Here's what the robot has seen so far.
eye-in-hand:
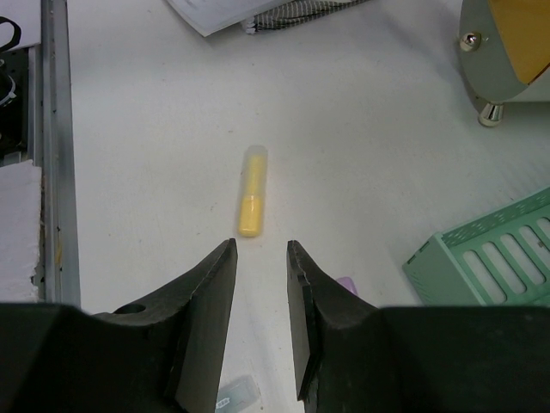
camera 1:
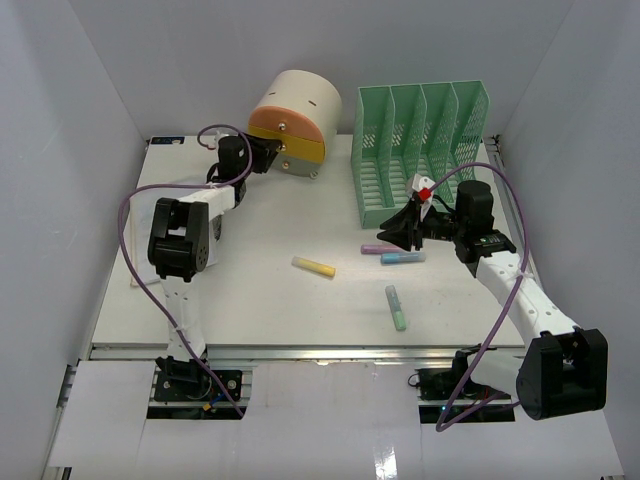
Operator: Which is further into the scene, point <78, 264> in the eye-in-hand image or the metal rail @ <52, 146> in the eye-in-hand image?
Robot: metal rail @ <52, 146> in the eye-in-hand image
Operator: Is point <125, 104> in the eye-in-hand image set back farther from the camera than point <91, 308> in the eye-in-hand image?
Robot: Yes
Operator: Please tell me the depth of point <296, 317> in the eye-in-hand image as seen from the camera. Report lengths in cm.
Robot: 10.5
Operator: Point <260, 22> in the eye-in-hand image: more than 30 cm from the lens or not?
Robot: Yes
